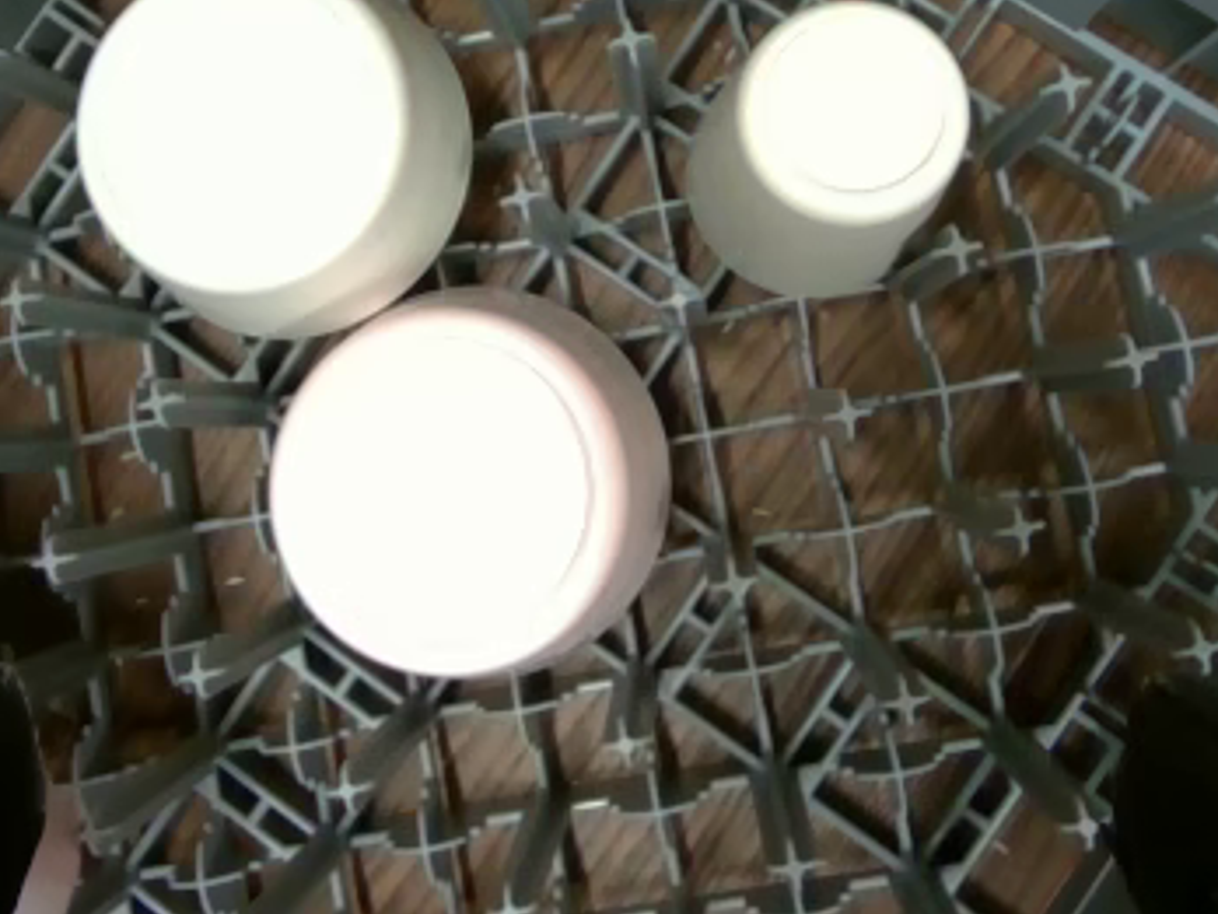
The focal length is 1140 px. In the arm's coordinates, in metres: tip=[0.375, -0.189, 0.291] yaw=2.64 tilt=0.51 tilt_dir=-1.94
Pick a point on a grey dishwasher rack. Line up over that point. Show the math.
Grey dishwasher rack: pixel (1146, 562)
Spot straight below the gripper: (640, 505)
Error right in the image ≈ 0.160 m
Error up in the image ≈ -0.023 m
Image right, in the arm's axes = (cos(yaw), sin(yaw)) = (cos(2.64), sin(2.64)) = (-0.877, 0.481)
Image up, in the arm's axes = (-sin(yaw), cos(yaw)) = (-0.481, -0.877)
Move = error right * image right + error up * image up = 0.160 * (-0.877, 0.481) + (-0.023) * (-0.481, -0.877) = (-0.129, 0.097) m
Goal = tip + move = (0.375, -0.189) + (-0.129, 0.097) = (0.246, -0.092) m
Distance to move = sqrt((-0.129)^2 + 0.097^2) = 0.161 m
Lined up to begin with (within 0.02 m)? 0.161 >= 0.02, so no
